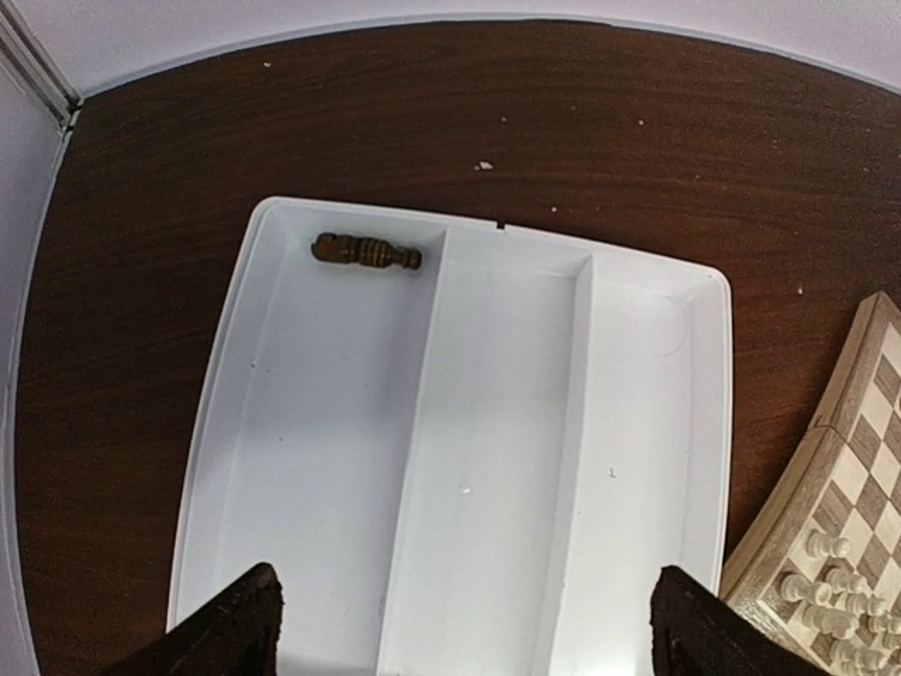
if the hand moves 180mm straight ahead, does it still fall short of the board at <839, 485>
no

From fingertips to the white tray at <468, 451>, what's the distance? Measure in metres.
0.154m

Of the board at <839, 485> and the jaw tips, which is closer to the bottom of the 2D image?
the jaw tips

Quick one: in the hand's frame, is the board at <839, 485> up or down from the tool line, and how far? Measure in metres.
0.085m down

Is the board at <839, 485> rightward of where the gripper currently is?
yes

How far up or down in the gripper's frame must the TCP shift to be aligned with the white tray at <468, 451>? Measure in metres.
0.063m down

